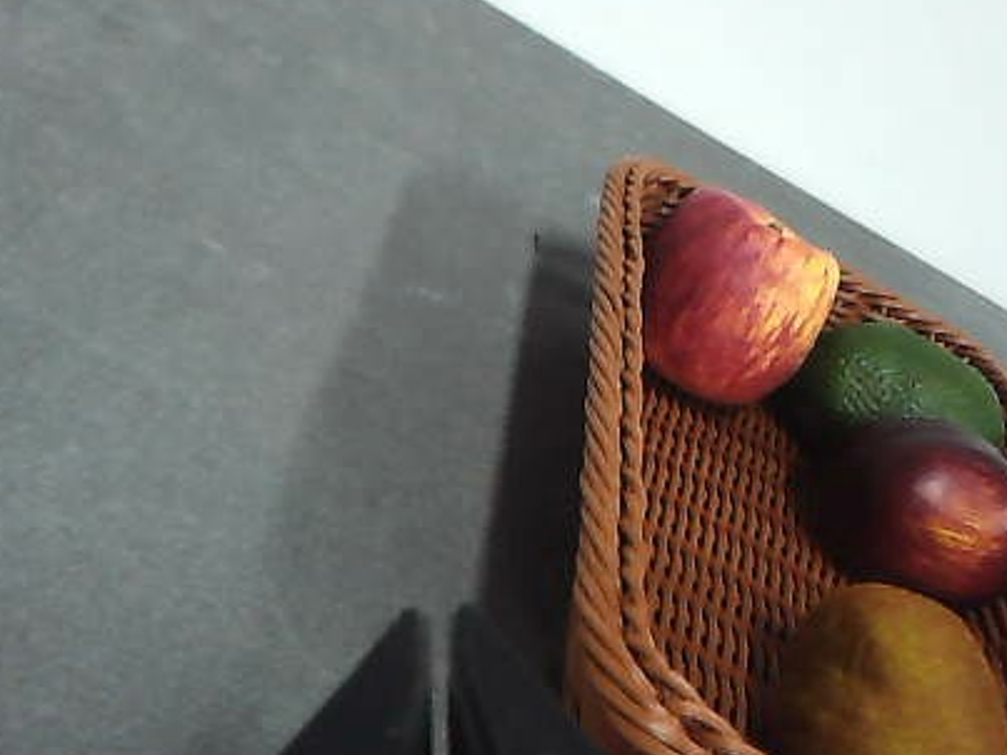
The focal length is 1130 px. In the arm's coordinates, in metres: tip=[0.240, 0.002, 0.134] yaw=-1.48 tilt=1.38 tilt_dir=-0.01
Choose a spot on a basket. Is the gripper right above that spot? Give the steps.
Basket: at (670, 593)
Where the gripper would land: below the image
Gap right in the image ~ 0.124 m
Gap up in the image ~ 0.153 m
Image right, in the arm's axes = (cos(yaw), sin(yaw)) = (cos(-1.48), sin(-1.48)) = (0.091, -0.996)
Image up, in the arm's axes = (-sin(yaw), cos(yaw)) = (0.996, 0.091)
Move = gap right * image right + gap up * image up = 0.124 * (0.091, -0.996) + 0.153 * (0.996, 0.091) = (0.164, -0.110) m
Goal = tip + move = (0.240, 0.002) + (0.164, -0.110) = (0.404, -0.108) m
Distance to move = sqrt(0.164**2 + (-0.110)**2) = 0.197 m
Lined up (within 0.02 m)? 0.197 >= 0.02, so no
